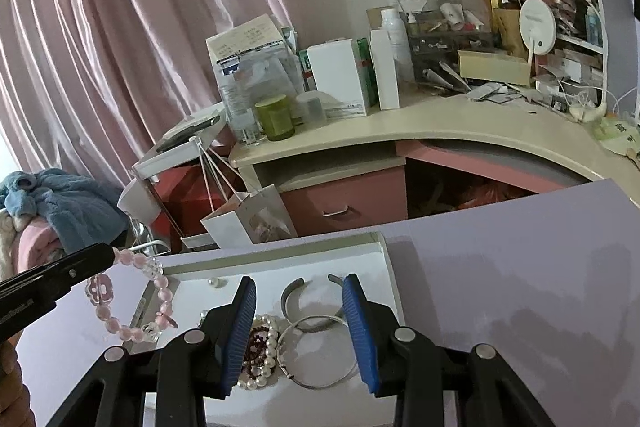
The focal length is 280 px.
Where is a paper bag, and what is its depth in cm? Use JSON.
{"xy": [246, 217], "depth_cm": 61.3}
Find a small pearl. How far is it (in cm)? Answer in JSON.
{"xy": [213, 282], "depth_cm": 31.9}
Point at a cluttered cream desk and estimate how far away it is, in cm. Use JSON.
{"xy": [435, 119], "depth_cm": 52.6}
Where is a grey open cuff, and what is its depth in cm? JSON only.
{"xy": [295, 298], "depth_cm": 27.3}
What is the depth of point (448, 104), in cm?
56.7
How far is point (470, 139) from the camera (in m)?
0.456
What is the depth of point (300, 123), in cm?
64.5
